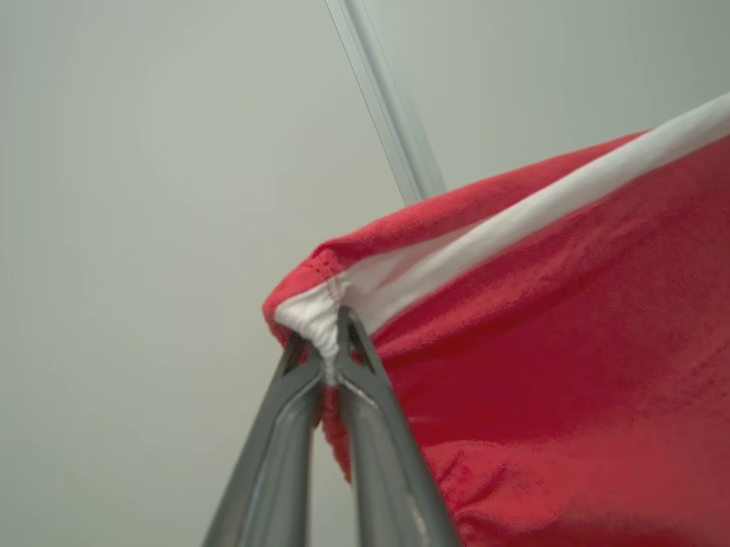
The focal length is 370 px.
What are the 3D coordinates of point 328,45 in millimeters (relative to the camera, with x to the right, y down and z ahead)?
(-45, -284, 474)

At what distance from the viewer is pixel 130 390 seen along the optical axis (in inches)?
14.19

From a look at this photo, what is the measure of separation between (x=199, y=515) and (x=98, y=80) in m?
0.48

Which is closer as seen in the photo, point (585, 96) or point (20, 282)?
point (20, 282)

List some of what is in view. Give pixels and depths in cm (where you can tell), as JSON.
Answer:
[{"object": "white band", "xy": [601, 181]}, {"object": "pale wall", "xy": [39, 227], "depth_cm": 34.3}]

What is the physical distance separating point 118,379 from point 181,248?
0.15 m

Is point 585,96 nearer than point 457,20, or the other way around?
point 457,20

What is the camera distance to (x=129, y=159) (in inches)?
14.94

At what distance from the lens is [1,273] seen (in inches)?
12.85

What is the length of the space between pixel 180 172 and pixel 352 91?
9.20 inches

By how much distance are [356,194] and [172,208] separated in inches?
8.35

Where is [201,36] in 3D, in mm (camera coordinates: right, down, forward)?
(-184, -270, 417)

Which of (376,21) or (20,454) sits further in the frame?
(376,21)

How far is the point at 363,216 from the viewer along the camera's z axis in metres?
0.47

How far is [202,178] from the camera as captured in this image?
15.96 inches

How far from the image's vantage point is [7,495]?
31.2 centimetres

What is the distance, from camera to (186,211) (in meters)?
0.40

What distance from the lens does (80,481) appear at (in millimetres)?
336
